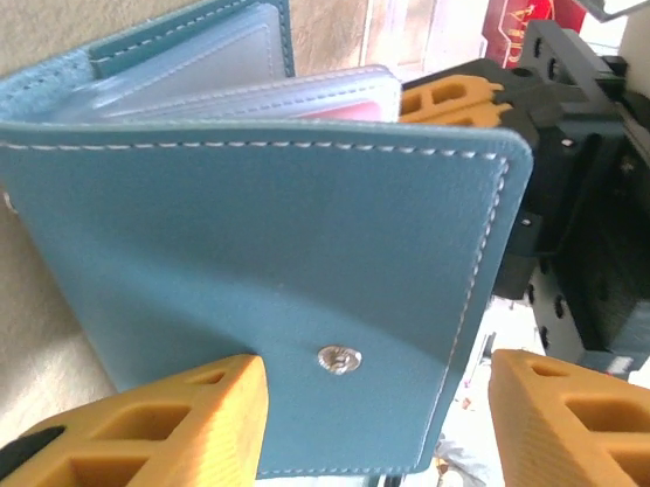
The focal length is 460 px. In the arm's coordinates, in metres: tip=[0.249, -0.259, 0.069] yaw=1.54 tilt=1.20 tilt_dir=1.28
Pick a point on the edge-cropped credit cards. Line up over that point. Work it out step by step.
Edge-cropped credit cards: at (348, 97)
Spot straight below the gripper: (373, 369)
Error right in the image ≈ 0.026 m, ignoring height (the point only appears left of the landing spot because of the viewpoint)
Error up in the image ≈ 0.046 m
Image right, in the arm's axes = (cos(yaw), sin(yaw)) = (cos(1.54), sin(1.54)) = (0.031, 1.000)
Image up, in the arm's axes = (-sin(yaw), cos(yaw)) = (-1.000, 0.031)
Move = error right × image right + error up × image up = 0.026 × (0.031, 1.000) + 0.046 × (-1.000, 0.031) = (-0.045, 0.027) m
New position = tip + move = (0.249, -0.259) + (-0.045, 0.027) = (0.204, -0.232) m
Length of the move = √((-0.045)² + 0.027²) = 0.052 m
Lined up before the move (within 0.02 m)? 0.052 ≥ 0.02, so no
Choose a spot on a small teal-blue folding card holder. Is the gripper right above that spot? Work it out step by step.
Small teal-blue folding card holder: at (257, 265)
Spot straight below the gripper: (373, 369)
Error right in the image ≈ -0.005 m
Error up in the image ≈ 0.029 m
Image right, in the arm's axes = (cos(yaw), sin(yaw)) = (cos(1.54), sin(1.54)) = (0.031, 1.000)
Image up, in the arm's axes = (-sin(yaw), cos(yaw)) = (-1.000, 0.031)
Move = error right × image right + error up × image up = -0.005 × (0.031, 1.000) + 0.029 × (-1.000, 0.031) = (-0.029, -0.004) m
New position = tip + move = (0.249, -0.259) + (-0.029, -0.004) = (0.220, -0.263) m
Length of the move = √((-0.029)² + (-0.004)²) = 0.029 m
Lined up (within 0.02 m)? 0.029 ≥ 0.02, so no
